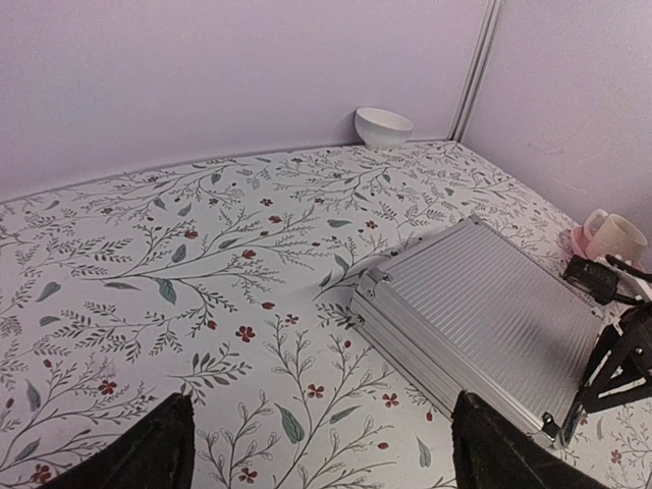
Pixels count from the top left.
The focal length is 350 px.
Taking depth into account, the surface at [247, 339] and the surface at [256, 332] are 0.012 metres apart.
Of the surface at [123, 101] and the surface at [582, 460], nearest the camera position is the surface at [582, 460].
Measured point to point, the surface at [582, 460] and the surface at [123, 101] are 0.699 metres apart.
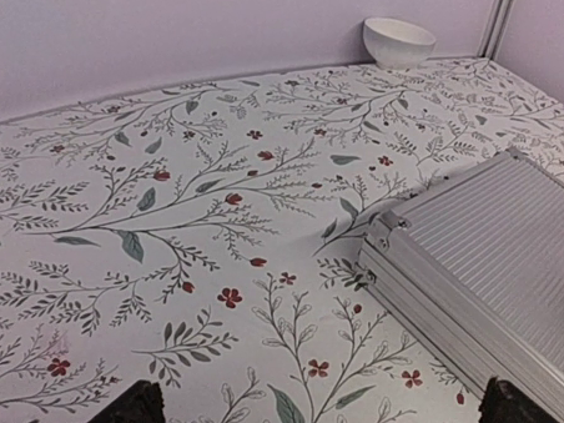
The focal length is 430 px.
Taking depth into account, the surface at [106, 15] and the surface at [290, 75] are 0.263 metres apart.
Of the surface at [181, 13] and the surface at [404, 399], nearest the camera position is the surface at [404, 399].
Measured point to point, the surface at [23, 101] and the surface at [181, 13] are 0.232 metres apart.
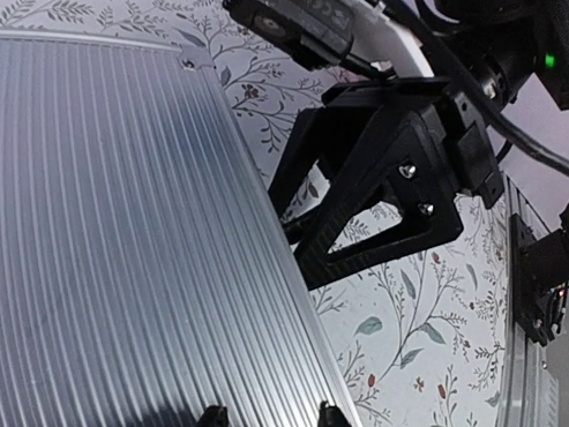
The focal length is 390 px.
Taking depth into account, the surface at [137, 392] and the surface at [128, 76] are 0.118 metres apart.
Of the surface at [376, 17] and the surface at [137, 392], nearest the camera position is the surface at [137, 392].
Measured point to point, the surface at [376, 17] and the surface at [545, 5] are 0.108 metres apart.
